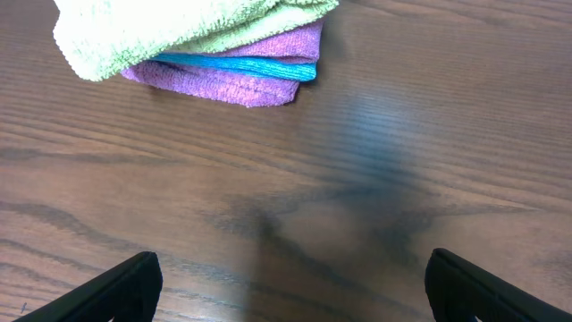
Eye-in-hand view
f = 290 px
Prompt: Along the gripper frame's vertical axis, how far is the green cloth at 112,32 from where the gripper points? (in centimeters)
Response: The TCP, moving up or down in the gripper's own frame to center on the green cloth at 112,32, needs to go 6.6cm up.

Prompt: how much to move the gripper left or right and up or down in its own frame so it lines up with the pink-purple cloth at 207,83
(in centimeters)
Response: To line the gripper up with the pink-purple cloth at 207,83 in its own frame, it should move 6.5cm left and 2.5cm up.

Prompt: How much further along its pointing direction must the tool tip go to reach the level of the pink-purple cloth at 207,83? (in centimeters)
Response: Only counting the approach direction, the pink-purple cloth at 207,83 is forward of the fingertip plane by 16.9cm.

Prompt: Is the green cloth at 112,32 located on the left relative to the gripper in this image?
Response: Yes

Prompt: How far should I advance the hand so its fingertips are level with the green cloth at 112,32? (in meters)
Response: The gripper's remaining advance to be level with the green cloth at 112,32 is 0.106m.

